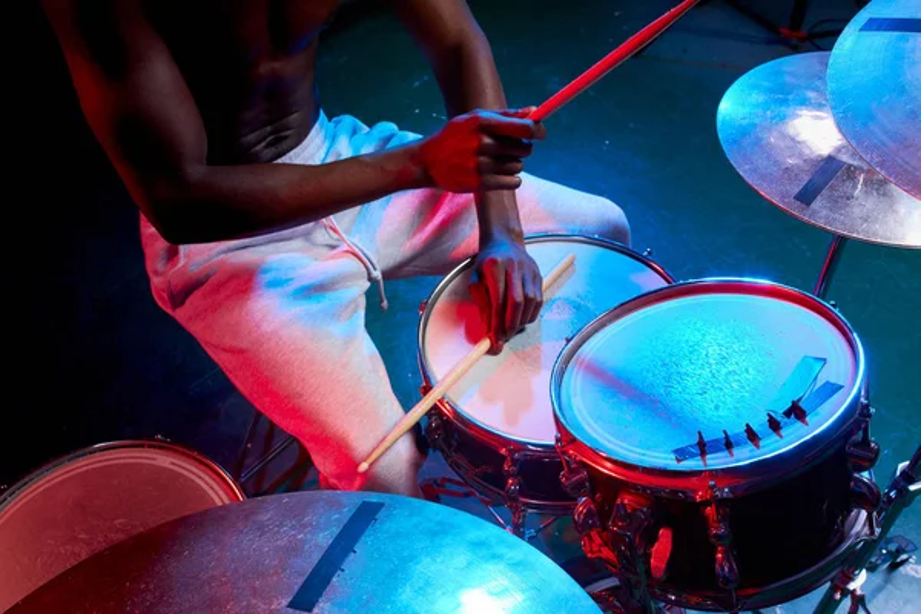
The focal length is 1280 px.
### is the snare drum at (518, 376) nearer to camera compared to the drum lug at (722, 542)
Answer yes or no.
No

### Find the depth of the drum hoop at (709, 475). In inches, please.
46.0 in

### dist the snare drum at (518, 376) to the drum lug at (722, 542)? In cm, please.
35.3 cm

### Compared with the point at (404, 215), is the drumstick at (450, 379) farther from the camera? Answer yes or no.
No

